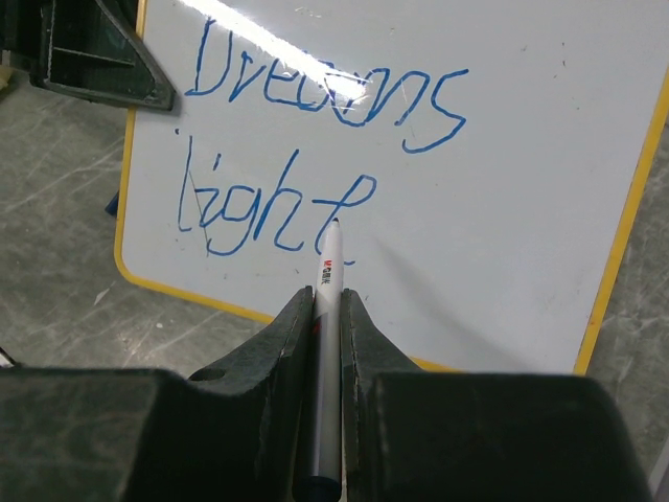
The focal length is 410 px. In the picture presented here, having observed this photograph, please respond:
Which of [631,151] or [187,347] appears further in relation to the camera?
[187,347]

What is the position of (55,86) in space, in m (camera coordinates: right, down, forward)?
(-0.185, -0.105, 0.263)

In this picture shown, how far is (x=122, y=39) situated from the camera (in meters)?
0.25

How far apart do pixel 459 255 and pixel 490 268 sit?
1.8 centimetres

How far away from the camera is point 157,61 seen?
25.9cm

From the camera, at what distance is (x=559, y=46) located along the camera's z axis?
20.2cm

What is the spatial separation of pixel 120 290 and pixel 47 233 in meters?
0.14

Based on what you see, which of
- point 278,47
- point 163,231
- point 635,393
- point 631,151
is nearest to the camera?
point 631,151

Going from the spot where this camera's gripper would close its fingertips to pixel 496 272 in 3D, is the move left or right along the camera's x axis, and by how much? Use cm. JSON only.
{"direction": "right", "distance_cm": 8.8}

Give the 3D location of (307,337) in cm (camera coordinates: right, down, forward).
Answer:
(-1.0, 2.6, 12.1)

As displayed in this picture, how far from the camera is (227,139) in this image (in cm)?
25.4

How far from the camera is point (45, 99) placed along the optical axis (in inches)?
23.76

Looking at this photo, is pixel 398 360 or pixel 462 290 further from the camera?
pixel 462 290

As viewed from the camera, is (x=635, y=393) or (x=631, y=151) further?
(x=635, y=393)

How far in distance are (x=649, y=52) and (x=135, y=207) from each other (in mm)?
304

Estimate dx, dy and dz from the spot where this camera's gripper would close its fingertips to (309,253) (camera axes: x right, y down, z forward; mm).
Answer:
(-14, -16, 99)

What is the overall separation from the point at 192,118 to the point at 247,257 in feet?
0.31

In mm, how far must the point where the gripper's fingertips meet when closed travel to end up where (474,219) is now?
110

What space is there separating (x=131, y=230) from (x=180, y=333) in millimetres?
237

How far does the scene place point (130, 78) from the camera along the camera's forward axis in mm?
257

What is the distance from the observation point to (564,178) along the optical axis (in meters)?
0.21

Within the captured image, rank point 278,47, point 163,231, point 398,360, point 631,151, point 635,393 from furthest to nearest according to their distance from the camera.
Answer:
point 635,393
point 163,231
point 278,47
point 631,151
point 398,360

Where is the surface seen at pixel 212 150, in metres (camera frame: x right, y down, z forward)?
(-0.082, -0.062, 0.257)

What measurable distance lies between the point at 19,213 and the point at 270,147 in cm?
48.9

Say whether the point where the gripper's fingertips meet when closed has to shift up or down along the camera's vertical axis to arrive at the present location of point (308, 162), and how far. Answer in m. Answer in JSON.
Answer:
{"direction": "up", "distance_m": 0.069}

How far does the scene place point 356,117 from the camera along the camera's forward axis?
0.760 ft

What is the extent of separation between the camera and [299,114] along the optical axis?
24.0 centimetres
